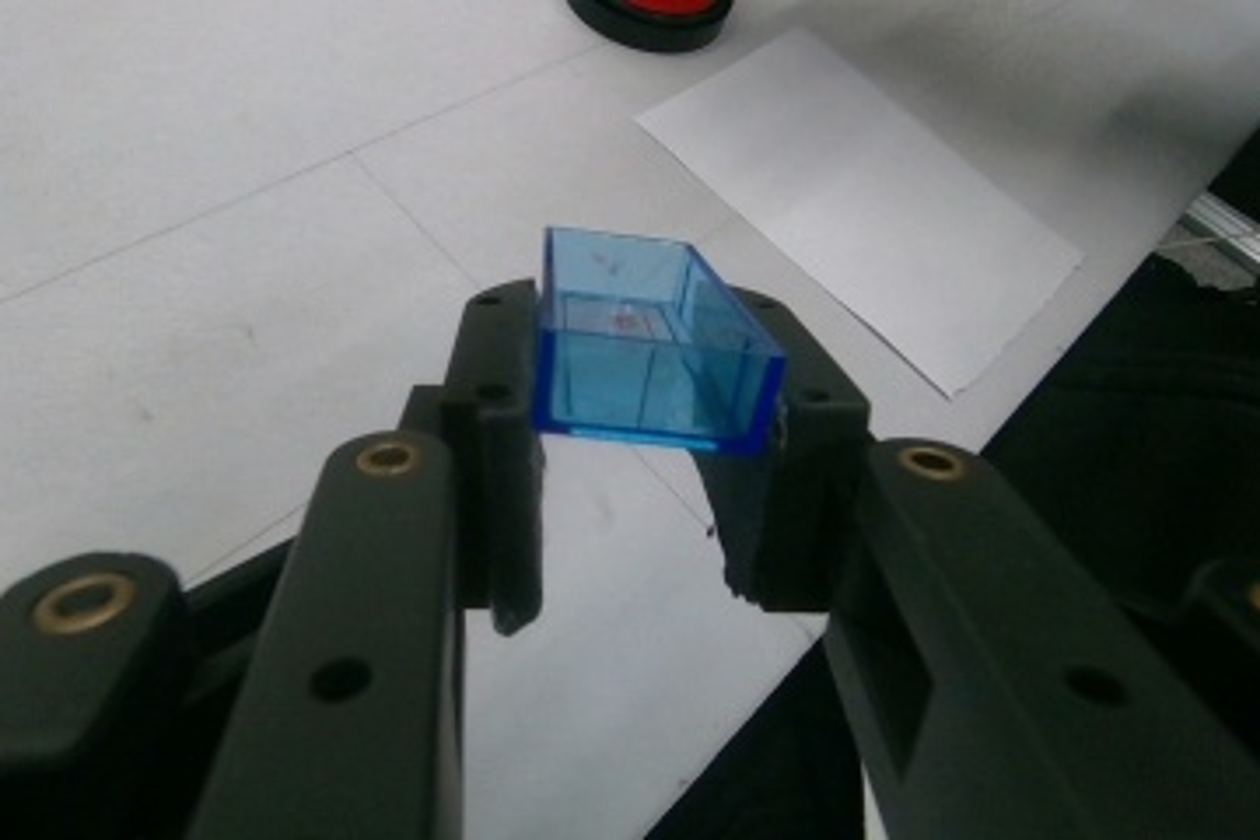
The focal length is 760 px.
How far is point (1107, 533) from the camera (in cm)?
23.6
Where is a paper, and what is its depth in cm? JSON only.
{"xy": [925, 250], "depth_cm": 27.2}
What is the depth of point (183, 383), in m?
0.19
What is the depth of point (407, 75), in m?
0.26
